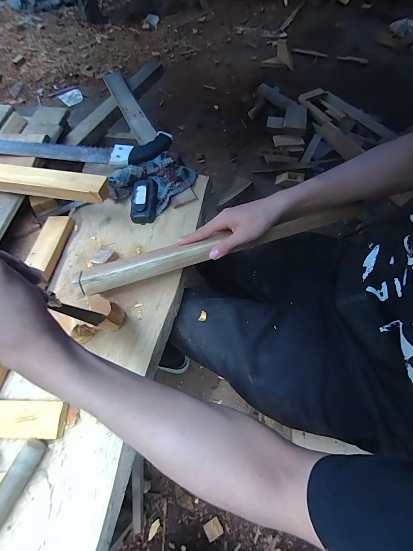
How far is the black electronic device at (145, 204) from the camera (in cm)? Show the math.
Edge pixels: (145, 179), (143, 224)
True span ≈ 9.8 cm
Apparent span = √((145 - 143)² + (224 - 179)²) = 45 px
Focal length ≈ 260 px
Distance = focal length × true span / apparent span = 260 × 9.8 / 45 = 56.6 cm
